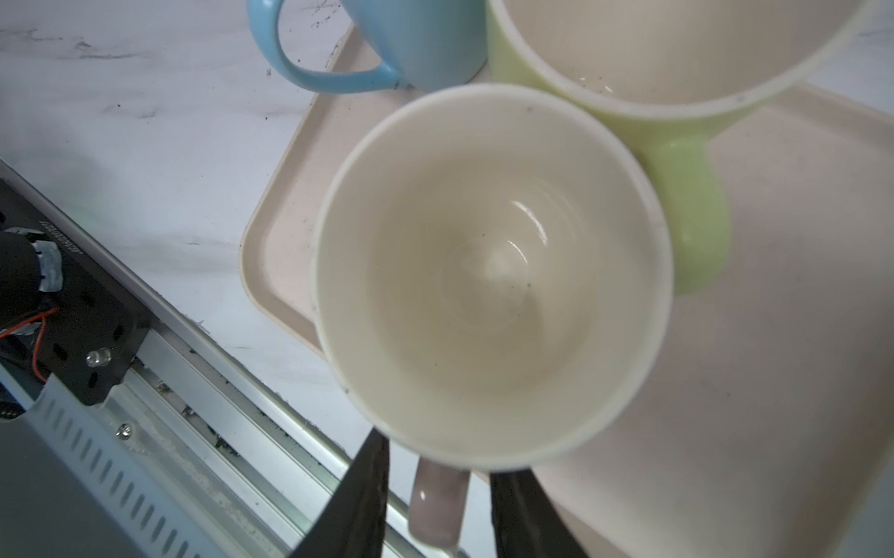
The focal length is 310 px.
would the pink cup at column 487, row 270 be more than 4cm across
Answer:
Yes
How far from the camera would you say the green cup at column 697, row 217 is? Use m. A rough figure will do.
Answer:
0.07m
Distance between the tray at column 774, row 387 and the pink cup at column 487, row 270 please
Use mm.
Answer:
140mm
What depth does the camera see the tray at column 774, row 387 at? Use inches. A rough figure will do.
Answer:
6in
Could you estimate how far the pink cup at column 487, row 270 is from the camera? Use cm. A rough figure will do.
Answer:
15cm
